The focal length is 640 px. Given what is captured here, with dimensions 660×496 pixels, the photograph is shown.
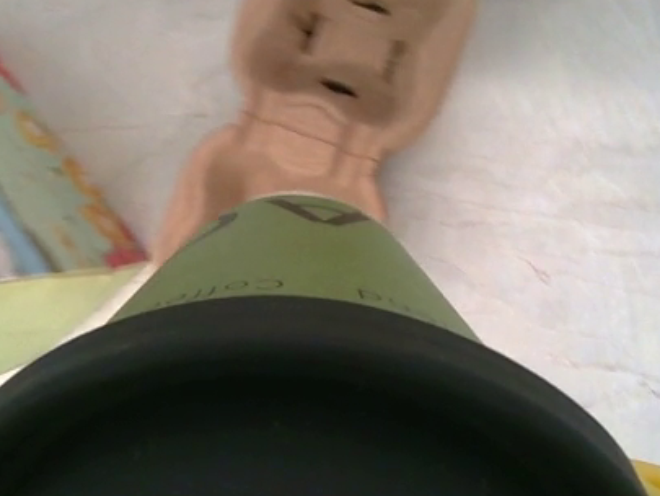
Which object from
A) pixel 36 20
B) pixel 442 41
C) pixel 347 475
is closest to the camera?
pixel 347 475

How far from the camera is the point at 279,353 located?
2.35 inches

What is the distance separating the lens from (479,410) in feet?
0.208

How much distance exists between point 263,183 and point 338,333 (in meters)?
0.273

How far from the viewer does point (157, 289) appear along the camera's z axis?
0.087 meters

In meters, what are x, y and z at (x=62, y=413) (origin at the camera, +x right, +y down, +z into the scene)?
(-0.027, 0.017, 0.061)

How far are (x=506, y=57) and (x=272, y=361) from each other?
13.96 inches

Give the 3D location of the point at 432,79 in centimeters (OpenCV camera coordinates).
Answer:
(4.6, -7.7, 29.7)

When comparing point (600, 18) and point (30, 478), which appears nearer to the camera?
point (30, 478)

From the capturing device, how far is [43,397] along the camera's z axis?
0.060m

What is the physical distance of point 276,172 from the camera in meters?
0.318

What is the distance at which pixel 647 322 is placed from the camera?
37.4 centimetres

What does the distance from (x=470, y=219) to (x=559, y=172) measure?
5.5cm

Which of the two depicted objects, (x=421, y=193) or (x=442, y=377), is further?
(x=421, y=193)

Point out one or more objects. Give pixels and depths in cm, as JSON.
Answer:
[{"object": "olive-green paper cup", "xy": [286, 263], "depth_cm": 9.1}]

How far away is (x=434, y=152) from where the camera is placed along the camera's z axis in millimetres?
383

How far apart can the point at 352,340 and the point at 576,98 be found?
1.159ft

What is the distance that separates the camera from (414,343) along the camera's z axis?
6.4 centimetres
